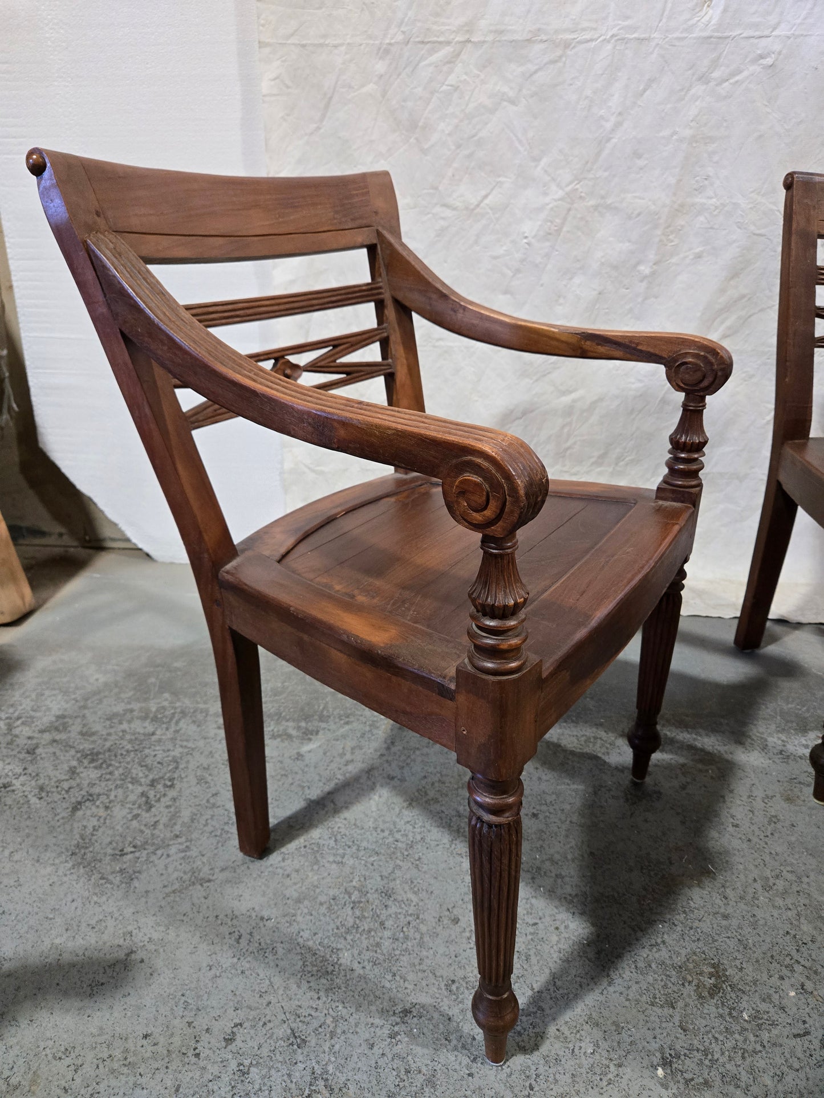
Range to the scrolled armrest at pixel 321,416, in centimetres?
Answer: around 91 cm
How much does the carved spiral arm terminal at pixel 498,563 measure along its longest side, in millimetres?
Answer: around 186 mm
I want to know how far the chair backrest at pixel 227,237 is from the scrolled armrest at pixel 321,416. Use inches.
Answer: around 15 in
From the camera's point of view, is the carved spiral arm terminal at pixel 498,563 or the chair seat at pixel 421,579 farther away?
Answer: the chair seat
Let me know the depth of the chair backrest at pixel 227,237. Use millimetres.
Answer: around 1169 mm
